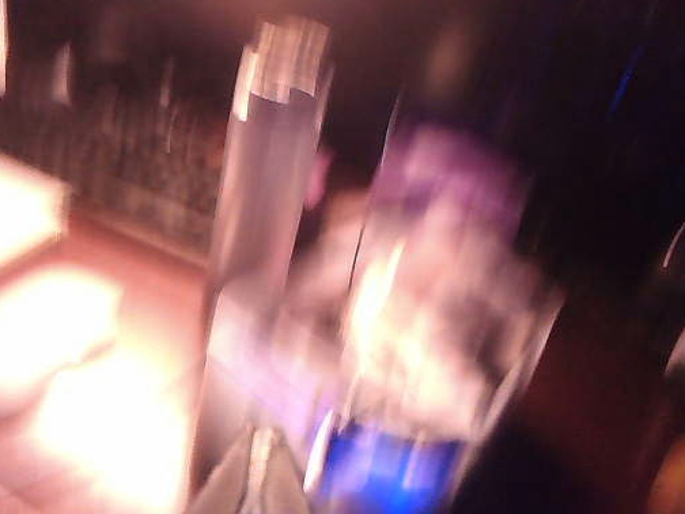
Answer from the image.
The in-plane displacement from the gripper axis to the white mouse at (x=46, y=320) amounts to 19 cm to the left and 21 cm down.
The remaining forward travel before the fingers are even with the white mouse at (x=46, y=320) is 27 cm.
